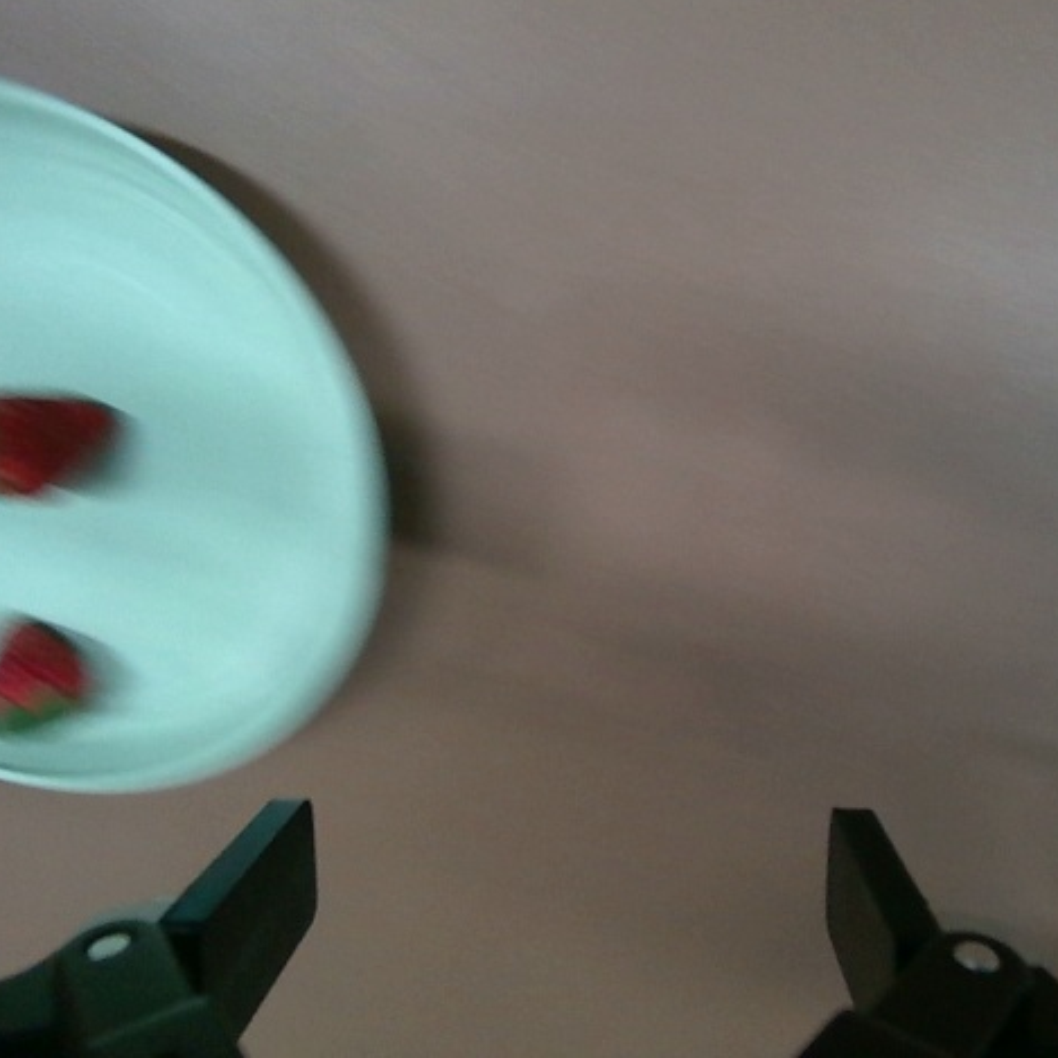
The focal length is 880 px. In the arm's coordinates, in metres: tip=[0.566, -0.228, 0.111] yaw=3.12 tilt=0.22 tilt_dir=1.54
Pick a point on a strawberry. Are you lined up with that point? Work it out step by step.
Strawberry: at (21, 443)
Where the gripper would land: (593, 621)
Gap right in the image ≈ -0.149 m
Gap up in the image ≈ 0.063 m
Image right, in the arm's axes = (cos(yaw), sin(yaw)) = (cos(3.12), sin(3.12)) = (-1.000, 0.022)
Image up, in the arm's axes = (-sin(yaw), cos(yaw)) = (-0.022, -1.000)
Move = gap right · image right + gap up · image up = -0.149 · (-1.000, 0.022) + 0.063 · (-0.022, -1.000) = (0.148, -0.066) m
Target = tip + move = (0.566, -0.228) + (0.148, -0.066) = (0.714, -0.294) m
Length of the move = √(0.148² + (-0.066)²) = 0.162 m
Lined up (within 0.02 m)? 0.162 ≥ 0.02, so no
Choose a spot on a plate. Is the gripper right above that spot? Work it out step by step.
Plate: at (71, 262)
Where the gripper would land: (593, 621)
Gap right in the image ≈ -0.134 m
Gap up in the image ≈ 0.108 m
Image right, in the arm's axes = (cos(yaw), sin(yaw)) = (cos(3.12), sin(3.12)) = (-1.000, 0.022)
Image up, in the arm's axes = (-sin(yaw), cos(yaw)) = (-0.022, -1.000)
Move = gap right · image right + gap up · image up = -0.134 · (-1.000, 0.022) + 0.108 · (-0.022, -1.000) = (0.132, -0.111) m
Target = tip + move = (0.566, -0.228) + (0.132, -0.111) = (0.698, -0.339) m
Length of the move = √(0.132² + (-0.111)²) = 0.172 m
Lined up (within 0.02 m)? 0.172 ≥ 0.02, so no
